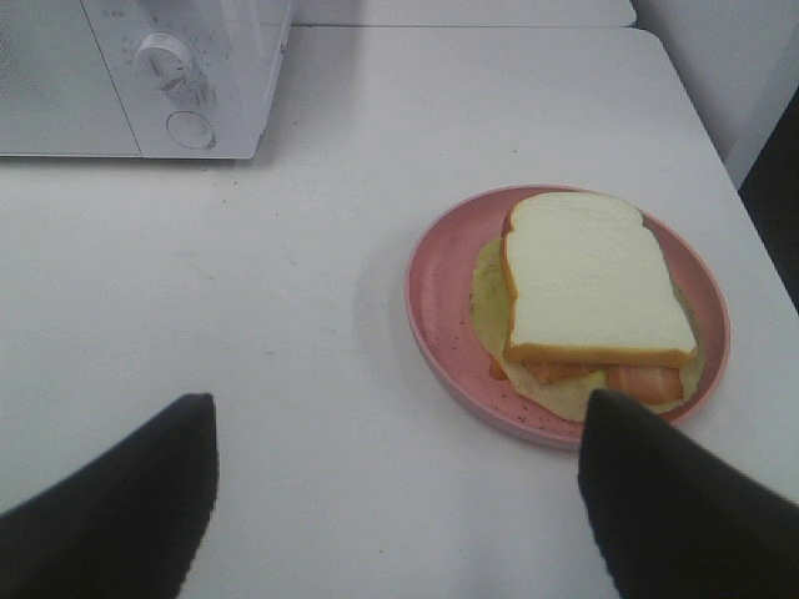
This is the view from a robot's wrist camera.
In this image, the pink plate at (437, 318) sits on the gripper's right.
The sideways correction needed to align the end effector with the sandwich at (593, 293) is 12cm to the right.
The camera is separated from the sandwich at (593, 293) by 38cm.
